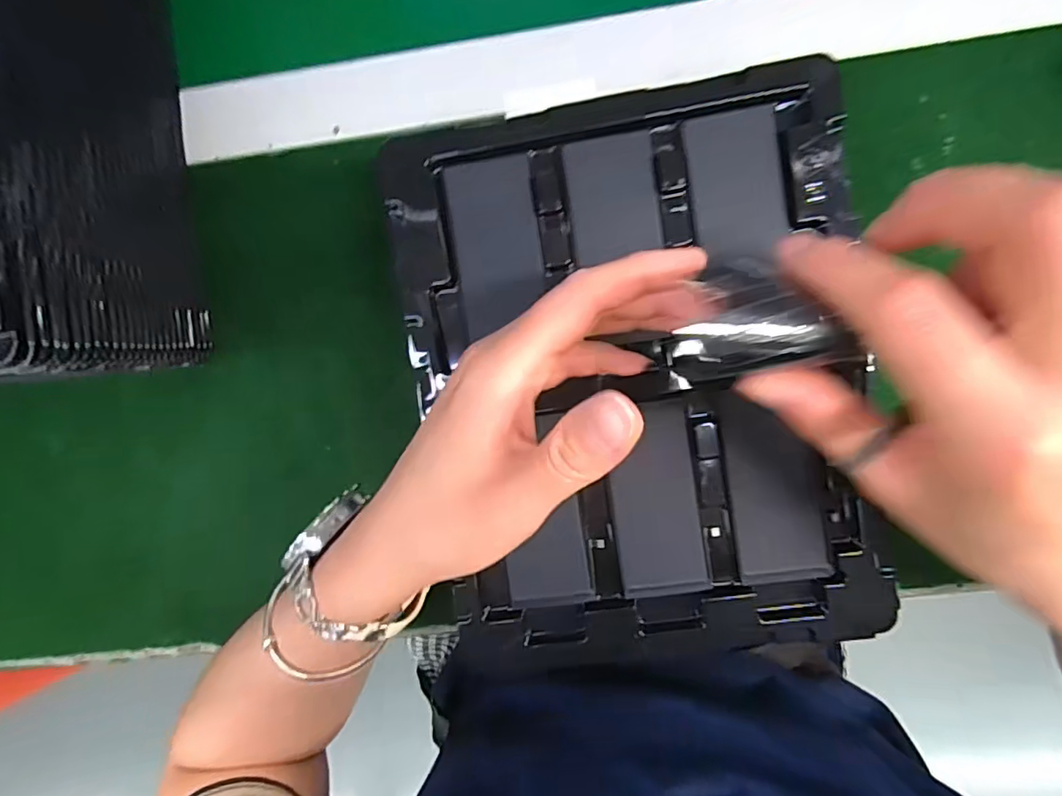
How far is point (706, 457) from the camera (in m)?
0.264
